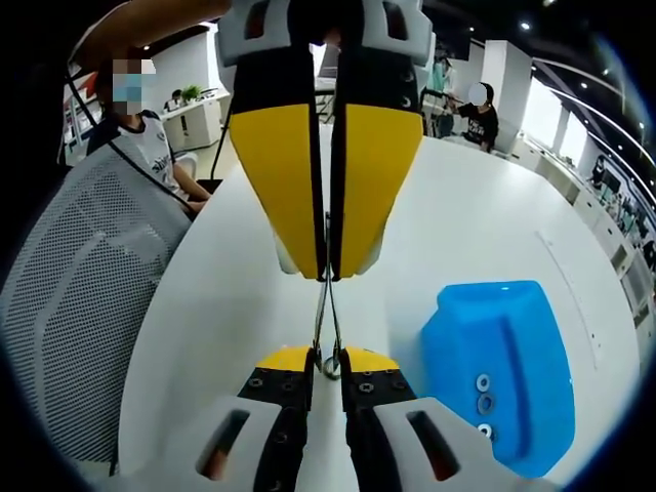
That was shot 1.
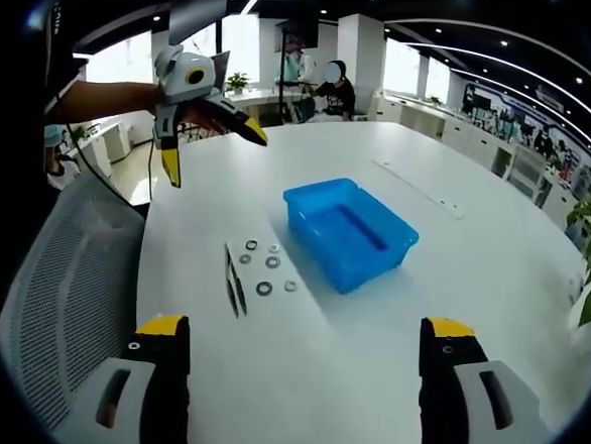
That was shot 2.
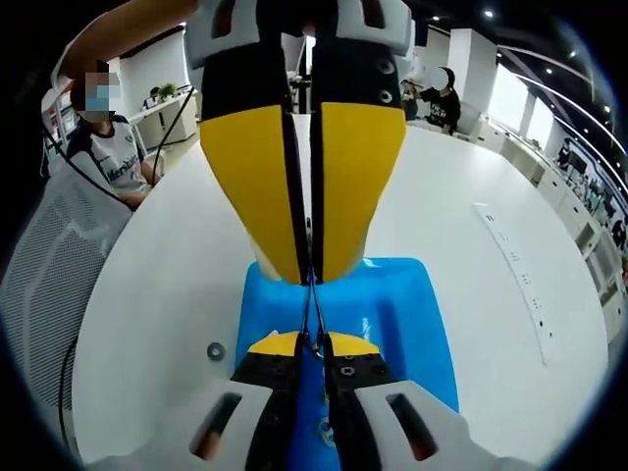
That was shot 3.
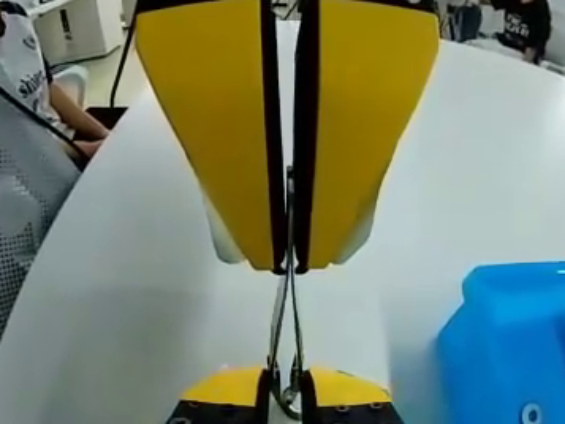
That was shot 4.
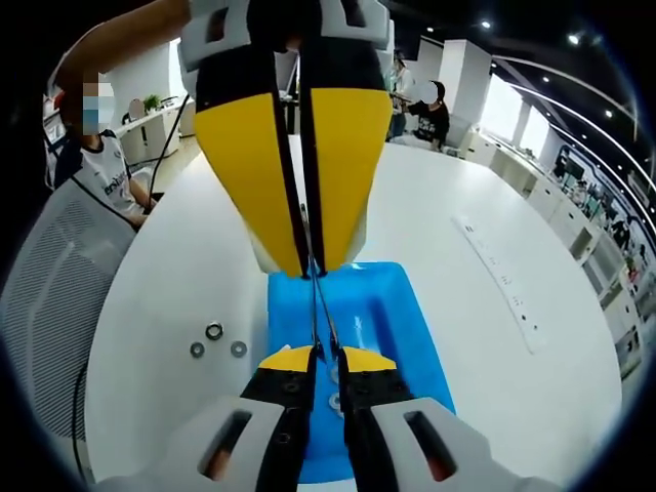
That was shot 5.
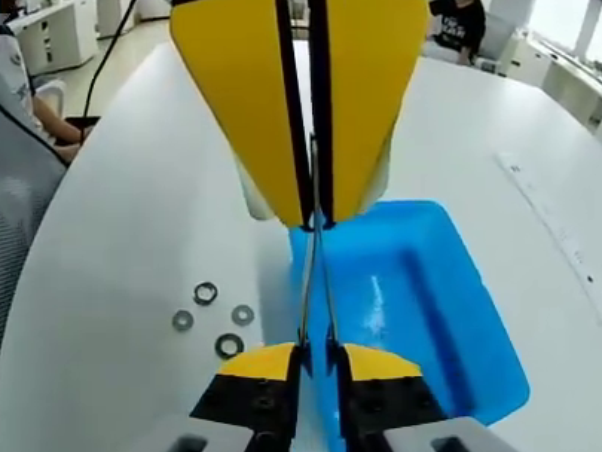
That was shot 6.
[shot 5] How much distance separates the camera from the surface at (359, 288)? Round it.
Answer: Approx. 21 cm.
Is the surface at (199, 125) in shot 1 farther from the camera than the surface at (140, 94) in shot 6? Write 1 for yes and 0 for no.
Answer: 1
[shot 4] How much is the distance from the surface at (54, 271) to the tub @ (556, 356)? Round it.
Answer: Approx. 32 cm.
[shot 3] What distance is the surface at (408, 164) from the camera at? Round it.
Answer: Approx. 36 cm.
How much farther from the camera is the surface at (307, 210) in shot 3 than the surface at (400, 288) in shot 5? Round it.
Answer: 6 cm.
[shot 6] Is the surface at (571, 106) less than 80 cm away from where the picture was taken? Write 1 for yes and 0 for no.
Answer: 0
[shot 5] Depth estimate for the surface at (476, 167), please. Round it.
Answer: Approx. 73 cm.
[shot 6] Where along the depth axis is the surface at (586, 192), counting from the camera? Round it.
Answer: Approx. 37 cm.
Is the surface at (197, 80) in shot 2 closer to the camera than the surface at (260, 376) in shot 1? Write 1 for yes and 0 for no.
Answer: 0
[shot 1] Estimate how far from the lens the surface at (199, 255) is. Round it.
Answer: Approx. 20 cm.
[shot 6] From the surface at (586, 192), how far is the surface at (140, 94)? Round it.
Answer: Approx. 76 cm.
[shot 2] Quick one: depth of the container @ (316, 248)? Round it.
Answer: Approx. 26 cm.
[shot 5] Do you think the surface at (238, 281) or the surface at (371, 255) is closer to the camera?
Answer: The surface at (238, 281).
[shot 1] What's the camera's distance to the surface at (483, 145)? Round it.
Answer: Approx. 146 cm.
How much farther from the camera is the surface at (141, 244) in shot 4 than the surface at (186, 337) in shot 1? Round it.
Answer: 6 cm.
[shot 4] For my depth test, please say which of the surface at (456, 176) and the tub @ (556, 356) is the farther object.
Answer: The surface at (456, 176).
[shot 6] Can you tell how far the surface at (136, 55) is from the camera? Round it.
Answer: Approx. 250 cm.
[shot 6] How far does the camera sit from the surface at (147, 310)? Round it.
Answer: Approx. 20 cm.
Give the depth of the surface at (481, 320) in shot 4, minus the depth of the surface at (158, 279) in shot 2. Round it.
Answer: -14 cm.
